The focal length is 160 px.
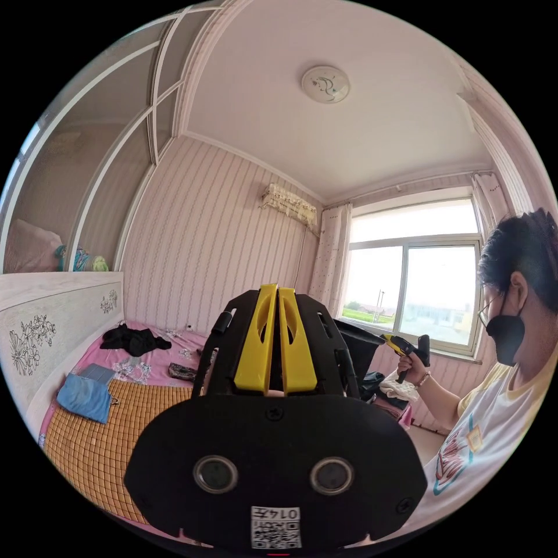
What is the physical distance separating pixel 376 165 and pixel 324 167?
0.848 metres

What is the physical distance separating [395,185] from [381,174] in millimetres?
298

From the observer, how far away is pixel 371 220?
9.052 feet

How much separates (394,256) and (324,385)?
2.807m

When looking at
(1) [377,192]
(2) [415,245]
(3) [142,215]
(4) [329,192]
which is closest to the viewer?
(3) [142,215]

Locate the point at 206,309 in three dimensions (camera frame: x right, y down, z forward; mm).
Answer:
(-1034, 357, 2054)

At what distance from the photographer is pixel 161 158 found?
148.1 cm

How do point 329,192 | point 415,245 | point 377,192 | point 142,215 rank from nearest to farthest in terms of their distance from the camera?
point 142,215 → point 415,245 → point 377,192 → point 329,192

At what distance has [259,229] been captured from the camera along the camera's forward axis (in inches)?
93.13

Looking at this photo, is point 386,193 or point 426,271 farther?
point 386,193

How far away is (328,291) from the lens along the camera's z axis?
2.626 m

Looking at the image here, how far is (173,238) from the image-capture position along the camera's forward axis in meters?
1.761

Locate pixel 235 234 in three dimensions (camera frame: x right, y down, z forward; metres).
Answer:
(-0.673, -0.684, 2.182)

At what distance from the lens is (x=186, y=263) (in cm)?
187.8

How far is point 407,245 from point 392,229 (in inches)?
18.95

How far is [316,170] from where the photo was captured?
2299 millimetres

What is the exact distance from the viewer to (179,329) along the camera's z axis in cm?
181.5

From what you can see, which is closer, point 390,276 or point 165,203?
point 165,203

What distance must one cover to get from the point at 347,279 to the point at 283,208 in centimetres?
161.1

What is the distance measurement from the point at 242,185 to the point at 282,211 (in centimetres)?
76.5

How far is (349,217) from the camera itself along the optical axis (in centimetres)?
263.3

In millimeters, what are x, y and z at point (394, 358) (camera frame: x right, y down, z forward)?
(1331, 891, 1542)
